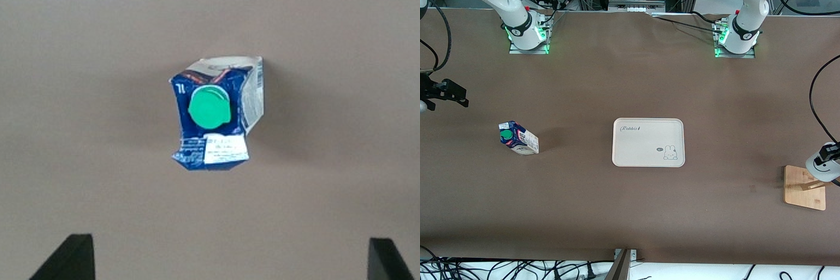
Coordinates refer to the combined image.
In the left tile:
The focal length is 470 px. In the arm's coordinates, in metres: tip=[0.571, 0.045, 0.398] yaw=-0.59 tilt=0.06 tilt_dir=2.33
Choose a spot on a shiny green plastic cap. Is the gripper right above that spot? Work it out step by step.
Shiny green plastic cap: pixel (210, 108)
Going straight down, the gripper lands at: (273, 95)
Offset right in the picture ≈ -0.042 m
Offset up in the picture ≈ 0.016 m (measured parallel to the ground, though from here the point appears below the landing spot)
Picture right, in the arm's axes = (cos(yaw), sin(yaw)) = (cos(-0.59), sin(-0.59)) = (0.831, -0.556)
Picture up, in the arm's axes = (-sin(yaw), cos(yaw)) = (0.556, 0.831)
Move = offset right × picture right + offset up × picture up = -0.042 × (0.831, -0.556) + 0.016 × (0.556, 0.831) = (-0.026, 0.037) m
Goal = tip + move = (0.571, 0.045) + (-0.026, 0.037) = (0.545, 0.082) m
Length of the move = √((-0.026)² + 0.037²) = 0.045 m
Lined up (within 0.02 m)? 0.045 ≥ 0.02, so no
